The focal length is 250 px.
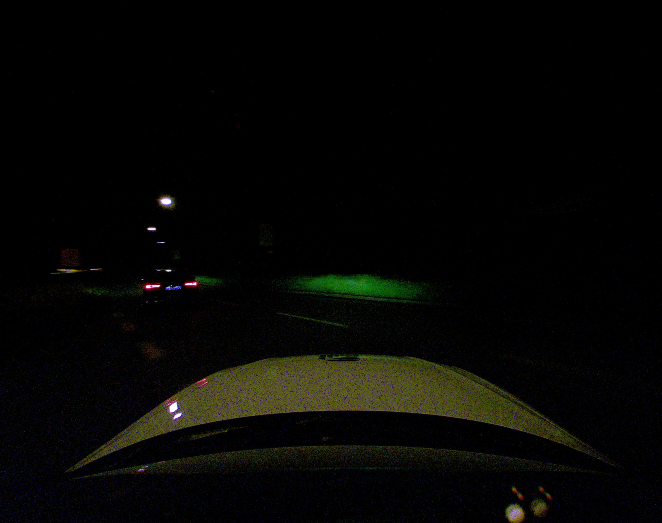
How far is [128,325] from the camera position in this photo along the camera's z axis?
6.93 meters

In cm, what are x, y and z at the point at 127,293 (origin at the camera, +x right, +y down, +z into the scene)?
(-1477, 234, 1760)

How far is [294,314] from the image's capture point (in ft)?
25.3

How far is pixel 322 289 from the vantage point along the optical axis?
12259mm

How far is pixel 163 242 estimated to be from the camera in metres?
59.9

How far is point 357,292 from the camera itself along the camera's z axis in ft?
35.2

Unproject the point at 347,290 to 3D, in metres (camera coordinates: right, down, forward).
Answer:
(0.55, 1.36, 11.05)

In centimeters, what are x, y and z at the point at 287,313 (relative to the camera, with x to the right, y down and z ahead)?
(-152, 166, 777)

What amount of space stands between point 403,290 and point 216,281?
1831cm

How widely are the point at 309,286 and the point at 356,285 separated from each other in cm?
324

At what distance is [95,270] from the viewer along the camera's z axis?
74.0 metres

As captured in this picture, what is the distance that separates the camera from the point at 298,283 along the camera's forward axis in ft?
45.5

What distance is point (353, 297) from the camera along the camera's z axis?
10.6m

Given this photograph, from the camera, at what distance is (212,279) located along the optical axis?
78.7ft
